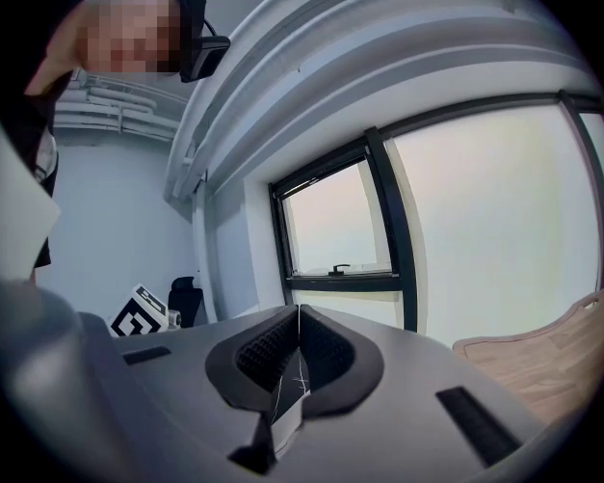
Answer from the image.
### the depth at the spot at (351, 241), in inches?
Around 37.1 inches.

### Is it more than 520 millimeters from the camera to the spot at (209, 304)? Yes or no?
yes

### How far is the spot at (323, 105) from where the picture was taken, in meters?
The depth is 0.607 meters.

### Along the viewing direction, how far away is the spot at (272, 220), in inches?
Close to 49.0 inches.

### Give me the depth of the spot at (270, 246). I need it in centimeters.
118.2 centimeters, roughly.

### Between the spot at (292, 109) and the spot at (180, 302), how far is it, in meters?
~1.979 meters

